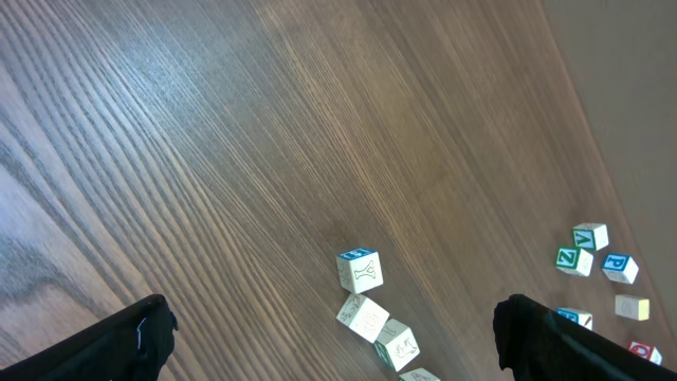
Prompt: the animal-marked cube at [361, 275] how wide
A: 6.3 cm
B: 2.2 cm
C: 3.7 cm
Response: C: 3.7 cm

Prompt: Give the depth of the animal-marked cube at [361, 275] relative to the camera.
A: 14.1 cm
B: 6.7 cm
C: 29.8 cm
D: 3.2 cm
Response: C: 29.8 cm

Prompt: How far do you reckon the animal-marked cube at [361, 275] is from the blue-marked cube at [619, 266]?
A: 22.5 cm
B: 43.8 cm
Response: B: 43.8 cm

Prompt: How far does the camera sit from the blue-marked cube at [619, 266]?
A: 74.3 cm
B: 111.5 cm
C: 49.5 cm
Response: C: 49.5 cm

